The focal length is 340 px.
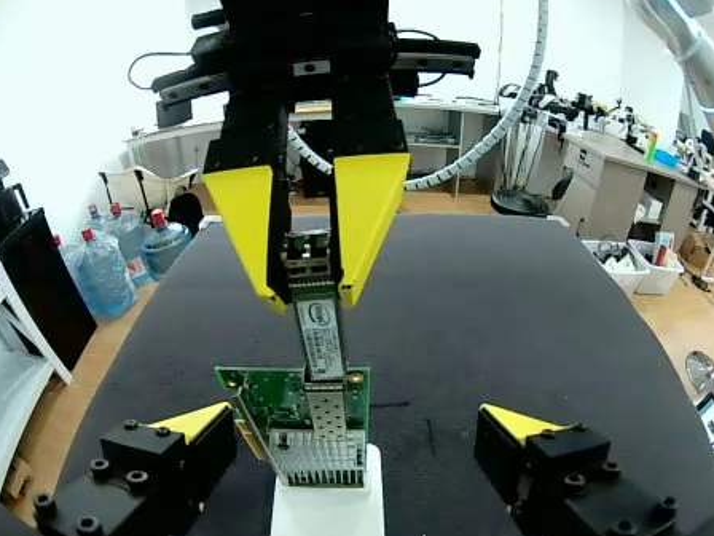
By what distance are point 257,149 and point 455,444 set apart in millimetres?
255

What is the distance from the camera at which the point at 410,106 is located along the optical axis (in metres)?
2.12

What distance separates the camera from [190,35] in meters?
2.15

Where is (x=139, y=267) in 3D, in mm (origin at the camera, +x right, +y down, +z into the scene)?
(-1214, -20, 1594)

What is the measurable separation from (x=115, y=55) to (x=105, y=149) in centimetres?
78.5

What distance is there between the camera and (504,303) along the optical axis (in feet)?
1.26

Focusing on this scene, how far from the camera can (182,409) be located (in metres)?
0.27

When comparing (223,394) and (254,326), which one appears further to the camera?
(254,326)

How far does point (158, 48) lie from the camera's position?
7.022 ft

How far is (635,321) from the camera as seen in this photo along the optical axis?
34.2cm

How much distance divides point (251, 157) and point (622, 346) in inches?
17.15

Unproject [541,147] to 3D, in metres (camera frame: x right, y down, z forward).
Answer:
(1.225, -0.819, 1.899)

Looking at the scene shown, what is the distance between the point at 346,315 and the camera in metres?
0.38

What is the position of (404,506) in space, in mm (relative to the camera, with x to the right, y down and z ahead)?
(35, 174, 200)

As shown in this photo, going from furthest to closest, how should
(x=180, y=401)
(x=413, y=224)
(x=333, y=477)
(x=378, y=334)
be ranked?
(x=413, y=224) > (x=378, y=334) > (x=180, y=401) > (x=333, y=477)

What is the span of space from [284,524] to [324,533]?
0.03m

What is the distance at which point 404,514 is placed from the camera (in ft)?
0.64

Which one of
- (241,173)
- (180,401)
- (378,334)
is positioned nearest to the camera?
(241,173)

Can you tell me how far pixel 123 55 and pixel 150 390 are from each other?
2848 mm

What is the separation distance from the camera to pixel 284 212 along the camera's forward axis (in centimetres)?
12.7

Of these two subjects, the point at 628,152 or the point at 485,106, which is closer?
the point at 628,152

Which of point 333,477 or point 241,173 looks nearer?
point 241,173
